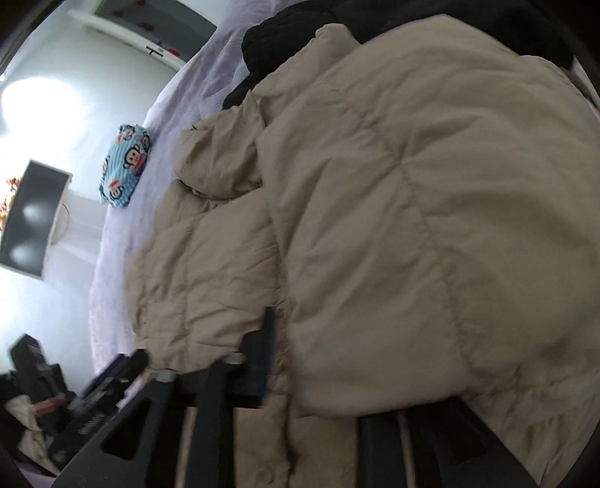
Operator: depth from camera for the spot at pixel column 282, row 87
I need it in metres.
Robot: 0.141 m
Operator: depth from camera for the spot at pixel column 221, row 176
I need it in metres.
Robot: 0.184 m
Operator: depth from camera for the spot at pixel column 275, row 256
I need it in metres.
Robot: 0.140 m
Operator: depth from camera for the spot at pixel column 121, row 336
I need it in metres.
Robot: 0.368 m
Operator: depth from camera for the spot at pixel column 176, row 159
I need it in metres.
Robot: 0.215 m
